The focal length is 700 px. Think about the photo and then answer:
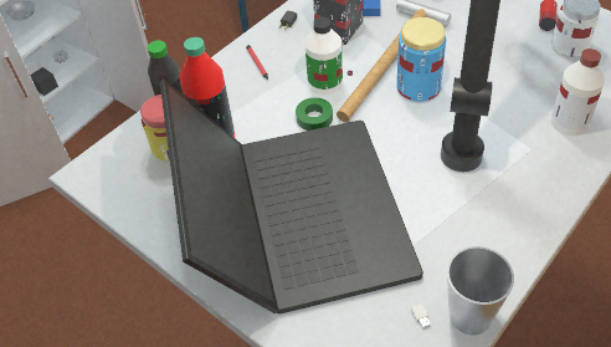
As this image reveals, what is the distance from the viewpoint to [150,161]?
119.3 centimetres

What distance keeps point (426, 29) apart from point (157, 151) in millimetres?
495

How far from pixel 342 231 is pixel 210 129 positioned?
0.261 metres

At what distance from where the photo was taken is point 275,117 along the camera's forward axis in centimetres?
124.0

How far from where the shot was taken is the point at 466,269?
0.945m

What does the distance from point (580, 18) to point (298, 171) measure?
0.579 metres

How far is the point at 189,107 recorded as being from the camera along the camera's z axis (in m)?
1.073

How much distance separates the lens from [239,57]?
4.422 ft

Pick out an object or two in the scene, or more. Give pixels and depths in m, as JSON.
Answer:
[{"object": "battery", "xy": [548, 14], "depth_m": 1.328}, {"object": "bottle", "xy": [323, 59], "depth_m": 1.200}]

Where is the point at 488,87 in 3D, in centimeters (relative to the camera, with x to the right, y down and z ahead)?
(27.2, -12.7, 102.0)

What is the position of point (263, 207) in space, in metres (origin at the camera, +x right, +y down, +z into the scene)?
(-0.065, 0.052, 1.101)

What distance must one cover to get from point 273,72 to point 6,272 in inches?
48.46

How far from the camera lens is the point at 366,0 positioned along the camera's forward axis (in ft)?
4.612

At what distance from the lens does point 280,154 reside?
1166 millimetres

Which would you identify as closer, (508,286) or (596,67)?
(508,286)

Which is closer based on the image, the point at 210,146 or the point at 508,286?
the point at 508,286

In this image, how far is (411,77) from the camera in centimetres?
119.7
